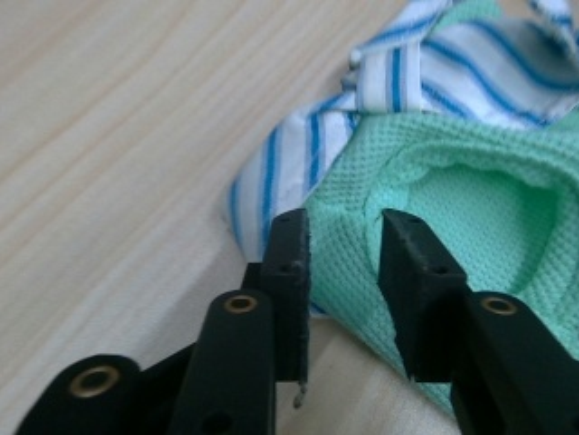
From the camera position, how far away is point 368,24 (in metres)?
0.17

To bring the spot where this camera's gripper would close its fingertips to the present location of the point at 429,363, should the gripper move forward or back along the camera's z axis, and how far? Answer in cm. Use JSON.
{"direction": "back", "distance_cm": 3.8}

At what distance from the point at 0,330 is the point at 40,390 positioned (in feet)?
0.08

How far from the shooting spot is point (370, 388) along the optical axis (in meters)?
0.12

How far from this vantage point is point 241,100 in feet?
0.51

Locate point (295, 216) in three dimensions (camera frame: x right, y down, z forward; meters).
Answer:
(0.002, 0.000, 0.098)

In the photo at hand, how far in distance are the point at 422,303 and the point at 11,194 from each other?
144mm

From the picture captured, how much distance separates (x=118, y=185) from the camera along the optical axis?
0.14 m

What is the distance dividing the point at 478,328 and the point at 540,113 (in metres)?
0.10

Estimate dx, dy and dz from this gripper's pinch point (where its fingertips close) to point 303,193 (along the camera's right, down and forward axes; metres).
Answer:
(-0.011, -0.015, 0.015)

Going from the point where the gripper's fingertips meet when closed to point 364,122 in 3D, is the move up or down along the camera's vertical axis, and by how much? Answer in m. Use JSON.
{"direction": "up", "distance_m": 0.040}

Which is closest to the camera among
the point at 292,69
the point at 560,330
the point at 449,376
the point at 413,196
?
the point at 449,376

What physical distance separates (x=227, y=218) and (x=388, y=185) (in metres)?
0.06

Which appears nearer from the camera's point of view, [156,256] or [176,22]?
[156,256]

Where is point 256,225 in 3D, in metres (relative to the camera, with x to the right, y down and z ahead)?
(-0.011, 0.003, 0.131)

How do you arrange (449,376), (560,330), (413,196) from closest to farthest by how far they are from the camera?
(449,376) → (560,330) → (413,196)

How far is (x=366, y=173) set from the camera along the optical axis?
4.74 inches

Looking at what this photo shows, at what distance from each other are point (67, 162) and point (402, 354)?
0.436ft

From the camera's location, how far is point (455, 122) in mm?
126

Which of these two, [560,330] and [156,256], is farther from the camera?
[156,256]

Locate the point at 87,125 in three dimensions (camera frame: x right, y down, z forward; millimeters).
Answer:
(-76, -35, 152)

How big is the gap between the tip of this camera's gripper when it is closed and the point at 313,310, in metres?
0.03

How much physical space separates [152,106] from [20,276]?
0.07m

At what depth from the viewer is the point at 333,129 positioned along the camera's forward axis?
0.433 feet

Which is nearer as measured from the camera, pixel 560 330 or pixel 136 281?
pixel 560 330

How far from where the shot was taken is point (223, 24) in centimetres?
16.8

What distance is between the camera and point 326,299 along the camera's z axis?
120 mm
